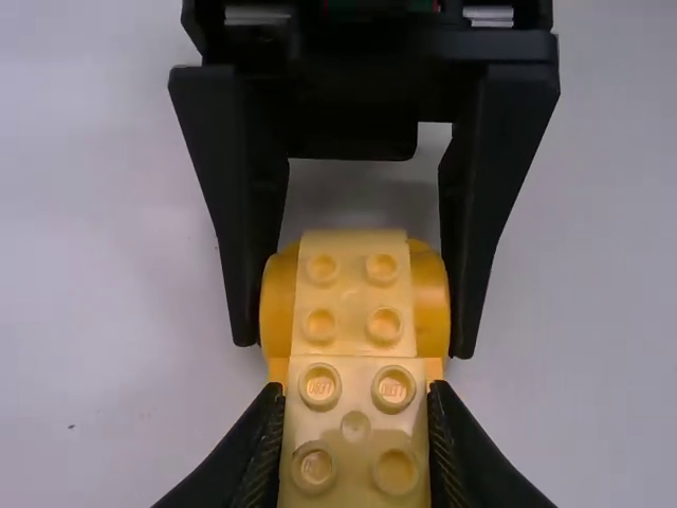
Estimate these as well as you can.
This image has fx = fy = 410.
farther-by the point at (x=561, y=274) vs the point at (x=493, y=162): 2.2 in
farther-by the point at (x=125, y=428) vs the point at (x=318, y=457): 1.7 in
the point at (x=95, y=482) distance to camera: 4.8 in
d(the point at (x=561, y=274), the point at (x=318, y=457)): 4.8 in
